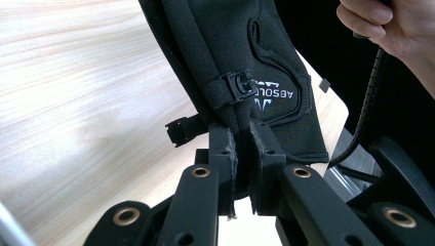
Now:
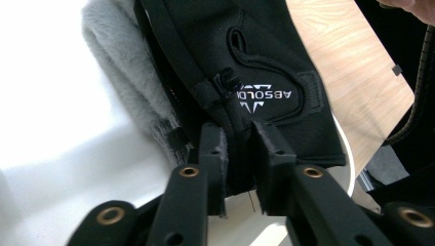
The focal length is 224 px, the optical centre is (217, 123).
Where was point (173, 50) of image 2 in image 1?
moved
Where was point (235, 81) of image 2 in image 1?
moved
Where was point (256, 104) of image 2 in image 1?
moved
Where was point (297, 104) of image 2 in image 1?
moved
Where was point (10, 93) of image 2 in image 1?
out of view
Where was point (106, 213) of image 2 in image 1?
on the gripper
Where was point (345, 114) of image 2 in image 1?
hidden
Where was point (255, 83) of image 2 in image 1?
moved
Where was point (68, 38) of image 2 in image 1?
out of view
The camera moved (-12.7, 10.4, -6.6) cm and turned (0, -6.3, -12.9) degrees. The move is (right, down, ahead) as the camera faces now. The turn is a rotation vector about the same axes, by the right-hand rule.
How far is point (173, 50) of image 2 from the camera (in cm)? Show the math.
Match in image 1: it moved, so can't triangulate
Estimated depth ≈ 9.6 cm
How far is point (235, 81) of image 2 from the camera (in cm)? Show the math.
Match in image 1: it moved, so can't triangulate
Estimated depth ≈ 9.7 cm
